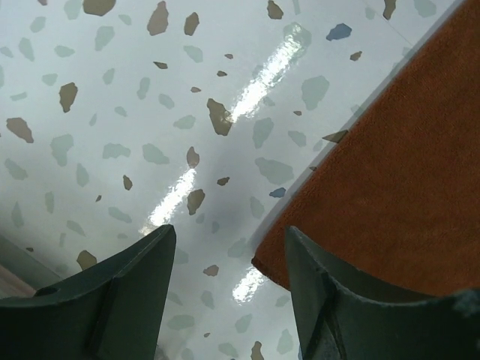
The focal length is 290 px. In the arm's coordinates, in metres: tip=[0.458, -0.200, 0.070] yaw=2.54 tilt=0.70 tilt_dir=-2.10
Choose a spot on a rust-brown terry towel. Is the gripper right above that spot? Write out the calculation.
Rust-brown terry towel: pixel (391, 202)
Where the gripper would land: (236, 206)
Error right in the picture ≈ 0.102 m
Error up in the picture ≈ 0.005 m
Picture right, in the arm's axes = (cos(yaw), sin(yaw)) = (cos(2.54), sin(2.54)) = (-0.824, 0.566)
Picture up, in the arm's axes = (-sin(yaw), cos(yaw)) = (-0.566, -0.824)
Move = error right * picture right + error up * picture up = 0.102 * (-0.824, 0.566) + 0.005 * (-0.566, -0.824) = (-0.087, 0.054) m
Goal = tip + move = (0.458, -0.200) + (-0.087, 0.054) = (0.371, -0.146) m
Length of the move = sqrt((-0.087)^2 + 0.054^2) = 0.102 m
Lined up (within 0.02 m)? 0.102 >= 0.02, so no
